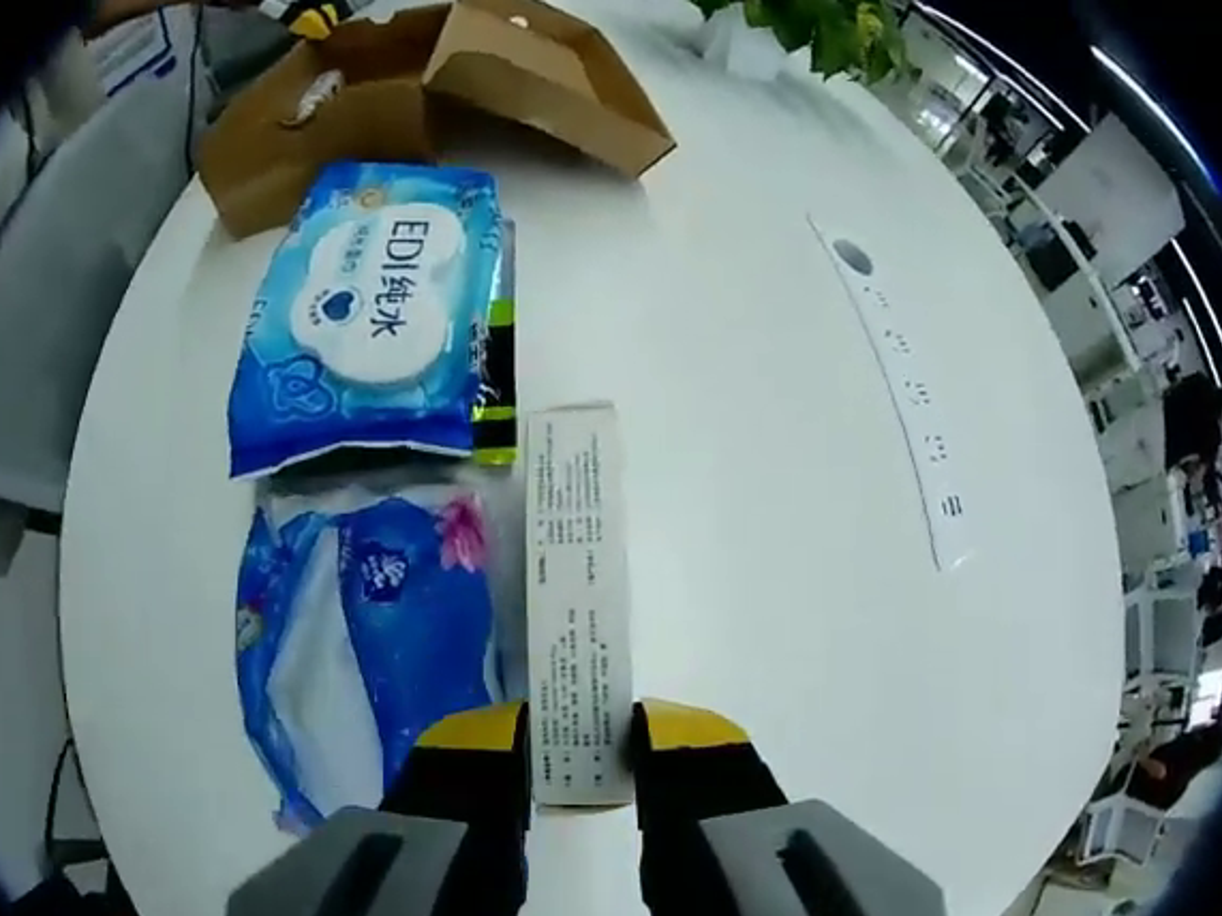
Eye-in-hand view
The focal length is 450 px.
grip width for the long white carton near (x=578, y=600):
2.7 cm
